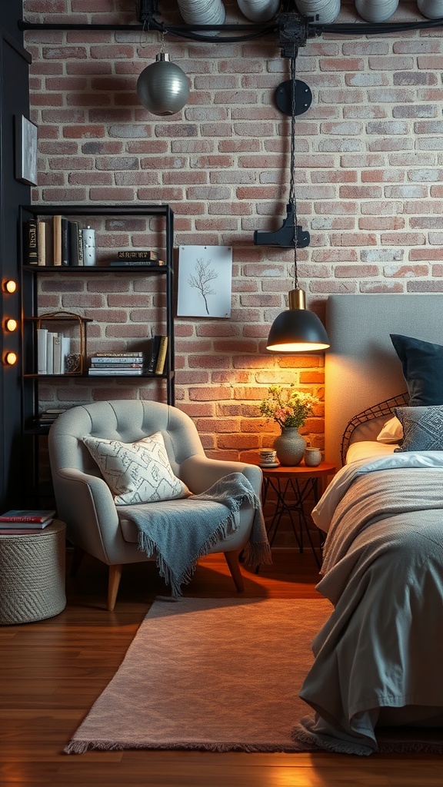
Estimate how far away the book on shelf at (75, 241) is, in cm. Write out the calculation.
Edge pixels: (75, 222), (76, 266)
Real span ~ 23.9 cm
Span in the image = sqrt((76 - 75)**2 + (266 - 222)**2) = 44 px
Focal length ~ 770 px
Depth = focal length * real span / span in the image = 770 * 23.9 / 44 = 418.2 cm
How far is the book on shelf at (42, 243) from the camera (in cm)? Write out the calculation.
Edge pixels: (42, 220), (42, 266)
Real span ~ 24.1 cm
Span in the image = 266 - 220 = 46 px
Depth = focal length * real span / span in the image = 770 * 24.1 / 46 = 403.4 cm
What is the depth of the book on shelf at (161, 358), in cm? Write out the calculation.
Edge pixels: (164, 336), (158, 375)
Real span ~ 21.3 cm
Span in the image = sqrt((164 - 158)**2 + (375 - 336)**2) = 39 px
Depth = focal length * real span / span in the image = 770 * 21.3 / 39 = 420.5 cm
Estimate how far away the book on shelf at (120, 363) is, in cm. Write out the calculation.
Edge pixels: (91, 362), (143, 364)
Real span ~ 27.7 cm
Span in the image = sqrt((143 - 91)**2 + (364 - 362)**2) = 52 px
Depth = focal length * real span / span in the image = 770 * 27.7 / 52 = 410.2 cm
